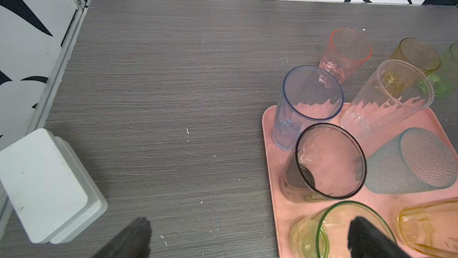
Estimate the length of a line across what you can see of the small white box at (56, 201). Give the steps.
Actual size ~ 14.9 cm
Edge pixels: (18, 140), (77, 235)
Size in pixels = sqrt((77 - 18)**2 + (235 - 140)**2) = 112 px
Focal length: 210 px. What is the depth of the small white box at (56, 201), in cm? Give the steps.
Depth = focal length * actual size / size in pixels = 210 * 14.9 / 112 = 27.9 cm
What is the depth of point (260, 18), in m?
0.551
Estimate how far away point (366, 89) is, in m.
0.332
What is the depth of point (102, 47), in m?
0.453
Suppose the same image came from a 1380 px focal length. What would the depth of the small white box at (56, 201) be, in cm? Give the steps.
Depth = focal length * actual size / size in pixels = 1380 * 14.9 / 112 = 183.6 cm
